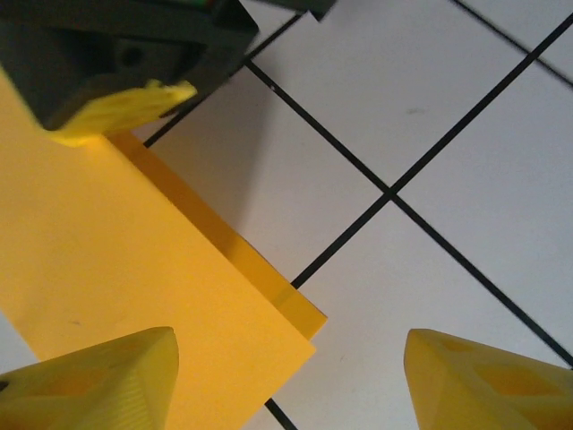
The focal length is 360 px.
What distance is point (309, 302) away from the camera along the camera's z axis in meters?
0.153

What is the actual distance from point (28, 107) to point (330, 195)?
0.381ft

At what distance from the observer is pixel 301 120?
173 mm

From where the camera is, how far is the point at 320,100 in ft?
0.572

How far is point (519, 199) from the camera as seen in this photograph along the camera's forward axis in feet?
0.512

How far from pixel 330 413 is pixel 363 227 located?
7.8 cm

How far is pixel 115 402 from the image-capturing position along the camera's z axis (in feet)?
0.206

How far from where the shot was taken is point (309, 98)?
6.89 inches

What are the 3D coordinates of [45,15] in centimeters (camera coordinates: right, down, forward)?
(-4.2, -3.5, 6.1)

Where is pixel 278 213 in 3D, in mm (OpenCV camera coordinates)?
(-3, -2, 163)

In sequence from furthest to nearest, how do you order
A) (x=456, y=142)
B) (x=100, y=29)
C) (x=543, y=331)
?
(x=456, y=142) → (x=543, y=331) → (x=100, y=29)

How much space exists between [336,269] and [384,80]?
0.096 meters

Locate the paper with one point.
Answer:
(107, 260)

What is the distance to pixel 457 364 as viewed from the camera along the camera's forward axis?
2.79 inches

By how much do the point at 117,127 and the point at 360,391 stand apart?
143 millimetres

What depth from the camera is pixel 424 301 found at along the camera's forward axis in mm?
149

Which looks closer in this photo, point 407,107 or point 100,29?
point 100,29

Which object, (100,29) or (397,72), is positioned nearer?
(100,29)
